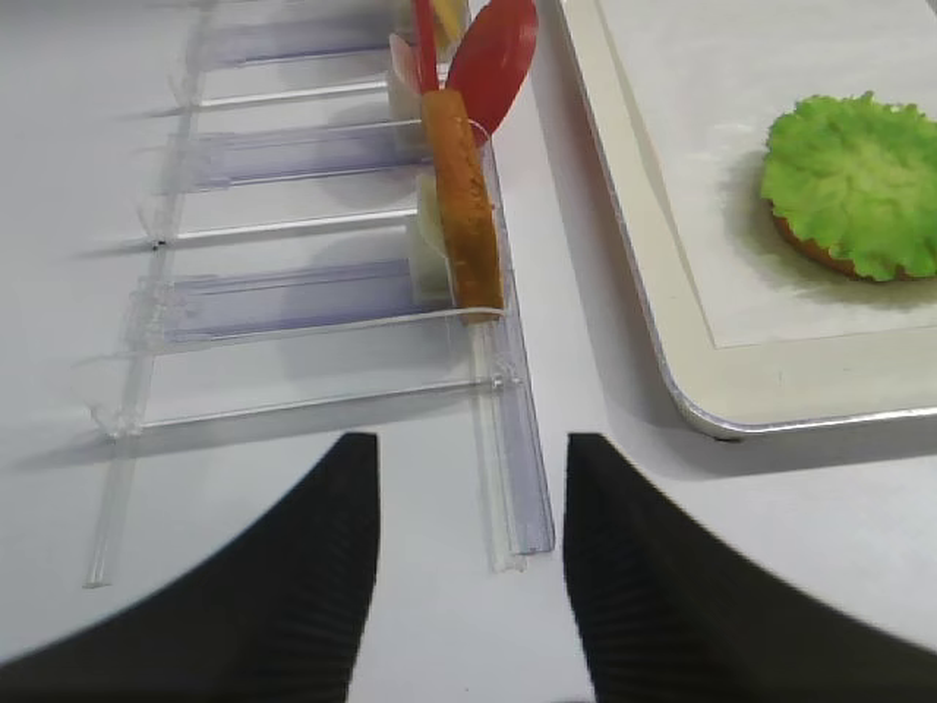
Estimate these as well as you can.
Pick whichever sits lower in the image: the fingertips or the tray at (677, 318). the fingertips
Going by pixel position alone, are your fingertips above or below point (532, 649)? above
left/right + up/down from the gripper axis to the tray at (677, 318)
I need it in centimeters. 9.7 centimeters right; 5.1 centimeters down
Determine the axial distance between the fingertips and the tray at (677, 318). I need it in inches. 8.1 inches
